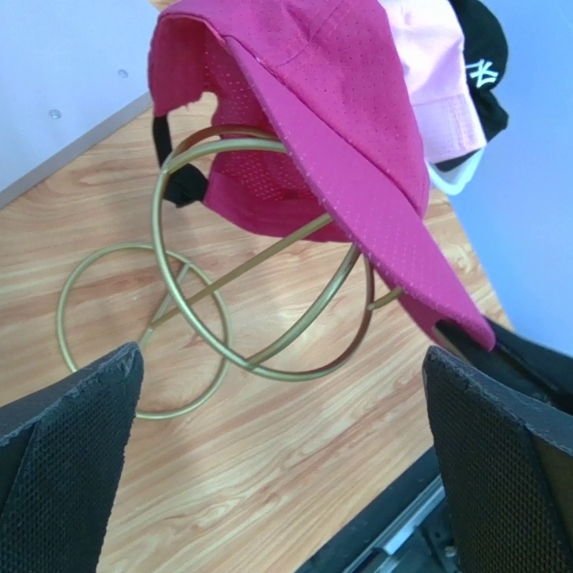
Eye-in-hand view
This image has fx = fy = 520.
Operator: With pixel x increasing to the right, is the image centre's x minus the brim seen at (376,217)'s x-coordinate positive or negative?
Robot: Negative.
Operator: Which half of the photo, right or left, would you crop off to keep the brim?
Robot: Left.
